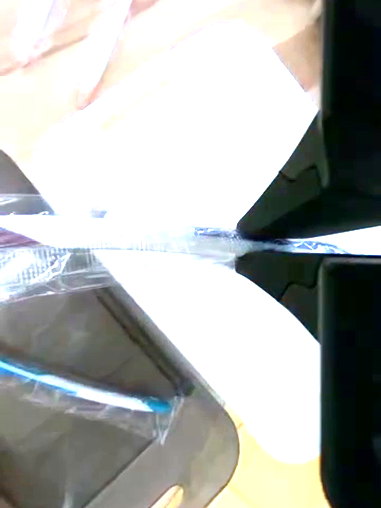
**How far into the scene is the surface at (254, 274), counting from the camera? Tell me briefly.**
Depth: 8.9 centimetres.

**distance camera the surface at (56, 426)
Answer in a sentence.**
It's roughly 20.5 centimetres from the lens.

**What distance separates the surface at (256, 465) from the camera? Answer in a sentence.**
The depth is 22.6 centimetres.

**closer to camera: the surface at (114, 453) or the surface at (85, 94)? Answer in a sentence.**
The surface at (114, 453) is closest.

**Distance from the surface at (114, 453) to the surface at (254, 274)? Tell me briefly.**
About 18.3 centimetres.

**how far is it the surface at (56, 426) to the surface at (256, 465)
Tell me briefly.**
Around 13.6 centimetres.

